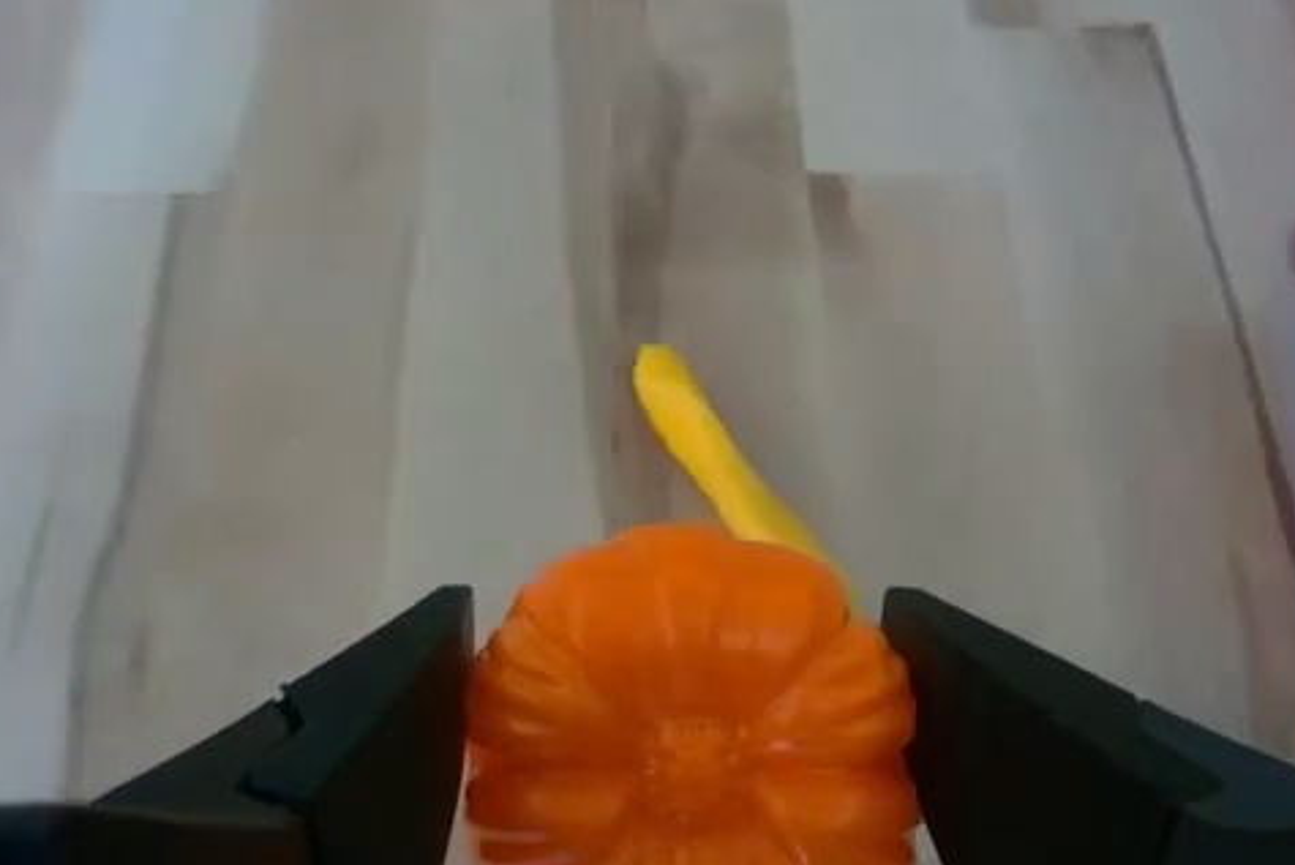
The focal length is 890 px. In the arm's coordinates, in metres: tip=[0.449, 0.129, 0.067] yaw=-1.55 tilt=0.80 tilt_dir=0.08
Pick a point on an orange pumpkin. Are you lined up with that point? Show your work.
Orange pumpkin: at (685, 708)
Where the gripper would land if it went straight down: (677, 626)
Gap right in the picture: about 0.000 m
Gap up in the picture: about -0.013 m
Picture right, in the arm's axes = (cos(yaw), sin(yaw)) = (cos(-1.55), sin(-1.55)) = (0.021, -1.000)
Picture up, in the arm's axes = (-sin(yaw), cos(yaw)) = (1.000, 0.021)
Move = gap right * picture right + gap up * picture up = 0.000 * (0.021, -1.000) + (-0.013) * (1.000, 0.021) = (-0.013, 0.000) m
New position = tip + move = (0.449, 0.129) + (-0.013, 0.000) = (0.436, 0.129) m
Distance to move = sqrt((-0.013)^2 + 0.000^2) = 0.013 m
Lined up (within 0.02 m)? 0.013 < 0.02, so yes
